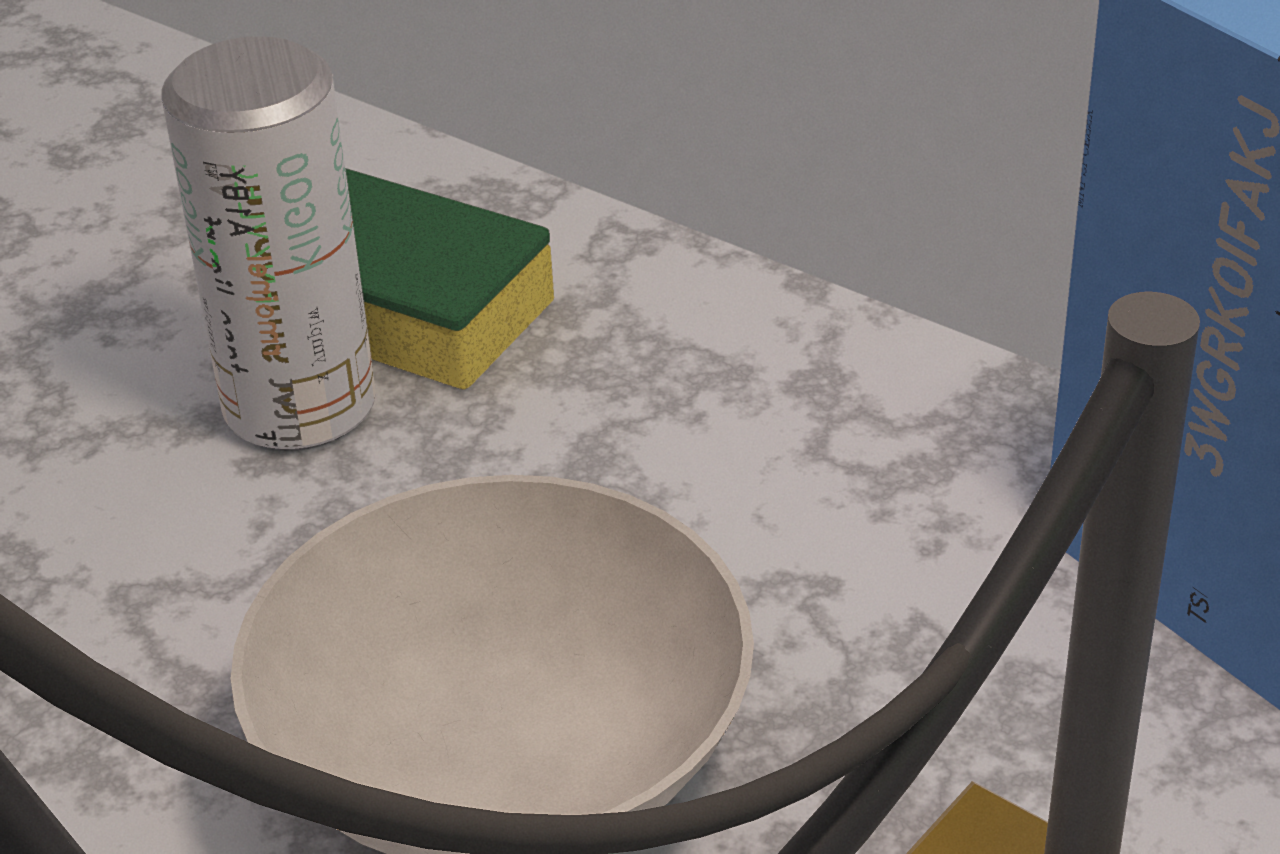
Quick one: depth of the bowl at (498, 650)?
A. 350 millimetres
B. 698 millimetres
B
Which has more distance from the camera: the sponge at (444, 279) or the spot at (1004, 809)?
A. the sponge at (444, 279)
B. the spot at (1004, 809)
A
Would you say the can at (271, 239) lies more than 360 millimetres from where the camera is?
A. Yes
B. No
A
In this picture, how far from the camera is the spot at (968, 30)?
A. 562 millimetres
B. 1121 millimetres
C. 4450 millimetres
D. 2233 millimetres
D
